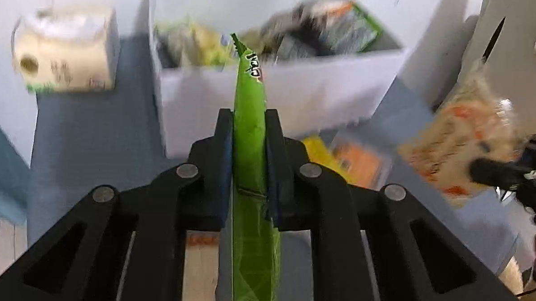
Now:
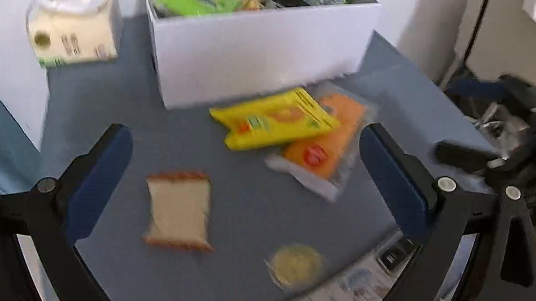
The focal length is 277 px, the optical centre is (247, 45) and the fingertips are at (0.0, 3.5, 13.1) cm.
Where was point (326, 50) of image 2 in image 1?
[346, 98]
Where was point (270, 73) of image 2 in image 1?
[286, 124]
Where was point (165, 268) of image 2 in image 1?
out of view
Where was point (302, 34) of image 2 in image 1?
[325, 87]
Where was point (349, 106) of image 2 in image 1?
[365, 158]
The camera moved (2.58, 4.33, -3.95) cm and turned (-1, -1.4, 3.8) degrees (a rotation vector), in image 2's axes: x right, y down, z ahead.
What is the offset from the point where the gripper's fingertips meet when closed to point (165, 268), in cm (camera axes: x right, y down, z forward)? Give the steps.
Match in image 1: out of view, so can't triangulate
Estimated depth ≈ 16.3 cm
Right of the camera ≈ -6.7 cm
Down from the camera ≈ 18.1 cm
From the fingertips = (right, down, depth) − fingertips = (-6.7, 18.1, 16.3) − (0.0, 3.5, 13.1) = (-6.7, 14.6, 3.2) cm
Between the fingers? no
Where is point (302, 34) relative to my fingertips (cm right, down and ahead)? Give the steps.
Match in image 1: (325, 87)
Lens distortion: small
Without the rotation = (325, 87) rotated by (1, 1.4, -3.8) degrees = (335, 77)
Parallax in y = 77 − 34 = 43 px
Pixels from centre = 77 − 45 = 32 px
Depth = (focal length × move down − pixels from centre × move ahead) / parallax = (277 × 4.33 − 32 × (-3.95)) / 43 = (1199.41 − (-126.4)) / 43 = 1325.81 / 43 = 30.8 cm
Right of the camera = (x − centre x) × depth / focal length = (302 − 247) × 30.8 / 277 = 6.1 cm
Down from the camera = (y − centre y) × depth / focal length = (34 − 45) × 30.8 / 277 = -1.2 cm
From the fingertips = (right, down, depth) − fingertips = (6.1, -1.2, 30.8) − (0.0, 3.5, 13.1) = (6.1, -4.7, 17.7) cm
Between the fingers? no
